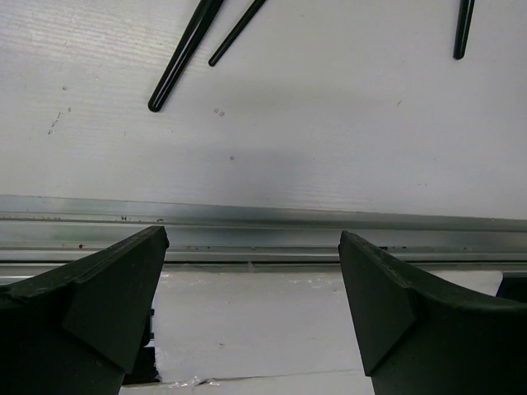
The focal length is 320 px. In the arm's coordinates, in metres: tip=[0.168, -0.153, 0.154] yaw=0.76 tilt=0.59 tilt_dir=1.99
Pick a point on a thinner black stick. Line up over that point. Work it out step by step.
Thinner black stick: pixel (249, 14)
Spot straight below the gripper: (221, 165)
Gap right in the picture: about 0.025 m
Gap up in the picture: about 0.119 m
Picture right, in the arm's axes = (cos(yaw), sin(yaw)) = (cos(0.76), sin(0.76)) = (0.725, 0.689)
Picture up, in the arm's axes = (-sin(yaw), cos(yaw)) = (-0.689, 0.725)
Move = gap right * picture right + gap up * picture up = 0.025 * (0.725, 0.689) + 0.119 * (-0.689, 0.725) = (-0.064, 0.103) m
Target = tip + move = (0.168, -0.153) + (-0.064, 0.103) = (0.104, -0.050) m
Length of the move = sqrt((-0.064)^2 + 0.103^2) = 0.121 m
Lined up to begin with (within 0.02 m)? 0.121 >= 0.02, so no
